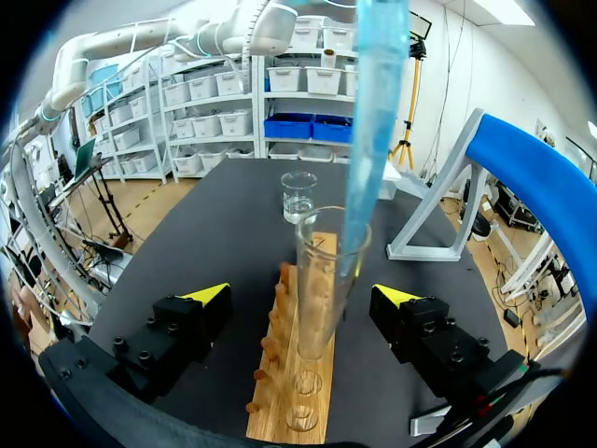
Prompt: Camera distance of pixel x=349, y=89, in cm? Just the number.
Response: 135.1

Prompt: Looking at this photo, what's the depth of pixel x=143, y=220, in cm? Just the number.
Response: 150.4

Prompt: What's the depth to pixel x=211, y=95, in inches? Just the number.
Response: 60.0

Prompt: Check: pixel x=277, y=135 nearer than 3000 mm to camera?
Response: Yes.

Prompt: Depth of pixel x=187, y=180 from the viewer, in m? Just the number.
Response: 2.132

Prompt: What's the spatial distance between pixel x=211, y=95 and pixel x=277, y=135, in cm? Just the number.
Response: 83.8

